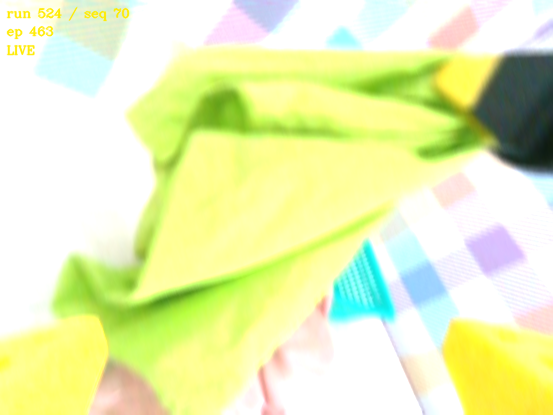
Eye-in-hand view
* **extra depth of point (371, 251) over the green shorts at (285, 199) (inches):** 21.7
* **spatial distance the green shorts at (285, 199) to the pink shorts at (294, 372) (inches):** 10.8
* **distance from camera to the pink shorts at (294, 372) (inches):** 14.9
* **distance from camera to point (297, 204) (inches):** 7.3
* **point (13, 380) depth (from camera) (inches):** 2.5
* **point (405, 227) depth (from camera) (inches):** 34.7
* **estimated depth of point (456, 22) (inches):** 25.1
